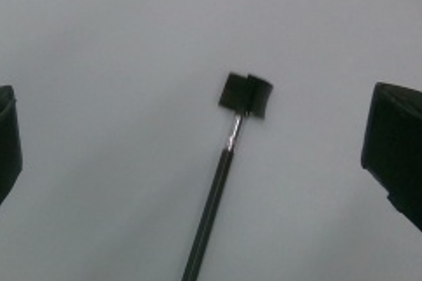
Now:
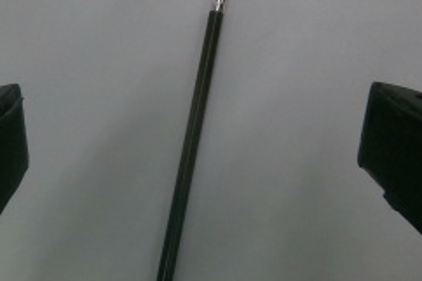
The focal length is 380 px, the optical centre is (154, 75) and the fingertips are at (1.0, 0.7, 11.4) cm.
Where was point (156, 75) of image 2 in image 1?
[170, 196]
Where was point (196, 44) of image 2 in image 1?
[208, 174]
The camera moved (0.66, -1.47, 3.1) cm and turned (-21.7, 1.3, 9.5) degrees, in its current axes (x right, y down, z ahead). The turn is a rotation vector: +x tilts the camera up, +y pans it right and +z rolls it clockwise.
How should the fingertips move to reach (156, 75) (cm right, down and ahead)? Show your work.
Match in image 1: (170, 196)
Lens distortion: small
Corrected for the turn = (170, 196) rotated by (21.7, -1.3, -9.5) degrees = (168, 45)
Shift in y = 45 - 75 = -30 px
Pixels from centre = 45 - 75 = -30 px
Depth = (focal length * move down - pixels from centre * move ahead) / shift = (380 * (-1.47) - (-30) * 3.1) / (-30) = (-558.6 - (-93)) / (-30) = -465.6 / (-30) = 15.5 cm
Right of the camera = (x - centre x) * depth / focal length = (156 - 154) * 15.5 / 380 = 0.1 cm
Down from the camera = (y - centre y) * depth / focal length = (75 - 75) * 15.5 / 380 = 0.0 cm
From the fingertips = (right, down, depth) - fingertips = (0.1, 0.0, 15.5) - (1.0, 0.7, 11.4) = (-0.9, -0.7, 4.1) cm
Is that point where the fingertips would close? no
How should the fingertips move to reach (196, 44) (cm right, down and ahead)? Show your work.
Match in image 1: (208, 174)
Lens distortion: small
Corrected for the turn = (208, 174) rotated by (21.7, -1.3, -9.5) degrees = (201, 19)
Shift in y = 19 - 44 = -25 px
Pixels from centre = 19 - 75 = -56 px
Depth = (focal length * move down - pixels from centre * move ahead) / shift = (380 * (-1.47) - (-56) * 3.1) / (-25) = (-558.6 - (-173.6)) / (-25) = -385 / (-25) = 15.4 cm
Right of the camera = (x - centre x) * depth / focal length = (196 - 154) * 15.4 / 380 = 1.7 cm
Down from the camera = (y - centre y) * depth / focal length = (44 - 75) * 15.4 / 380 = -1.3 cm
From the fingertips = (right, down, depth) - fingertips = (1.7, -1.3, 15.4) - (1.0, 0.7, 11.4) = (0.7, -2.0, 4.0) cm
Is that point where the fingertips would close? no
